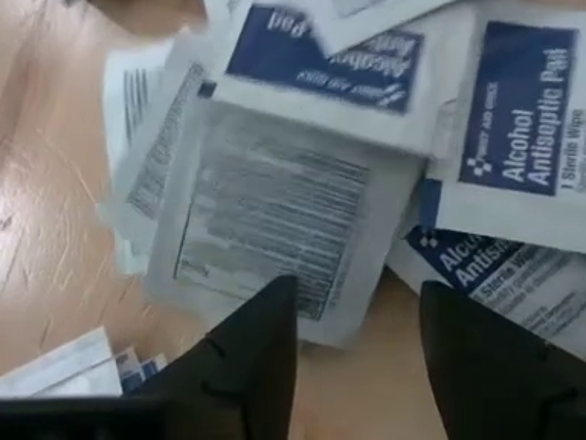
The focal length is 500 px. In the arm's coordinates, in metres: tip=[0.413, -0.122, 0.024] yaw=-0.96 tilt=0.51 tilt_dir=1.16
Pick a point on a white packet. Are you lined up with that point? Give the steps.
White packet: at (566, 176)
Spot straight below the gripper: (364, 298)
Gap right in the picture ≈ 0.044 m
Gap up in the picture ≈ 0.026 m
Picture right, in the arm's axes = (cos(yaw), sin(yaw)) = (cos(-0.96), sin(-0.96)) = (0.574, -0.819)
Picture up, in the arm's axes = (-sin(yaw), cos(yaw)) = (0.819, 0.574)
Move = gap right × picture right + gap up × picture up = 0.044 × (0.574, -0.819) + 0.026 × (0.819, 0.574) = (0.047, -0.021) m
New position = tip + move = (0.413, -0.122) + (0.047, -0.021) = (0.460, -0.143) m
Distance to move = √(0.047² + (-0.021)²) = 0.051 m
Lined up (within 0.02 m)? 0.051 ≥ 0.02, so no
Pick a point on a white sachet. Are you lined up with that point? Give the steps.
White sachet: at (374, 93)
Spot straight below the gripper: (364, 298)
Gap right in the picture ≈ 0.006 m
Gap up in the picture ≈ 0.043 m
Picture right, in the arm's axes = (cos(yaw), sin(yaw)) = (cos(-0.96), sin(-0.96)) = (0.574, -0.819)
Picture up, in the arm's axes = (-sin(yaw), cos(yaw)) = (0.819, 0.574)
Move = gap right × picture right + gap up × picture up = 0.006 × (0.574, -0.819) + 0.043 × (0.819, 0.574) = (0.039, 0.020) m
New position = tip + move = (0.413, -0.122) + (0.039, 0.020) = (0.452, -0.102) m
Distance to move = √(0.039² + 0.020²) = 0.044 m
Lined up (within 0.02 m)? 0.044 ≥ 0.02, so no
